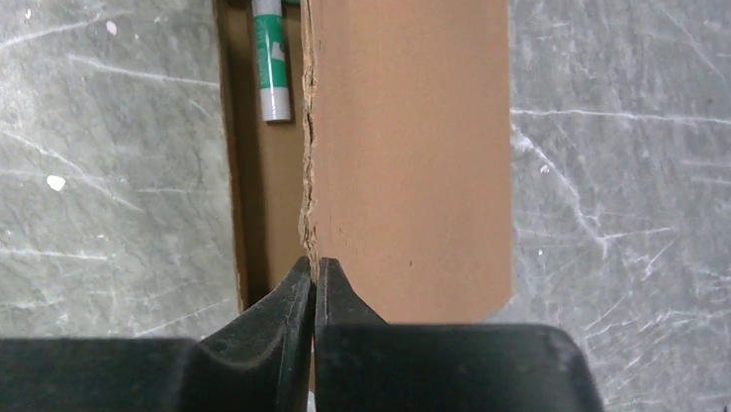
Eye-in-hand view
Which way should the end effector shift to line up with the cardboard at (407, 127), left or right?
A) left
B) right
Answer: B)
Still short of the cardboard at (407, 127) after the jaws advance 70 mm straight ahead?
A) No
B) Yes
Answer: B)
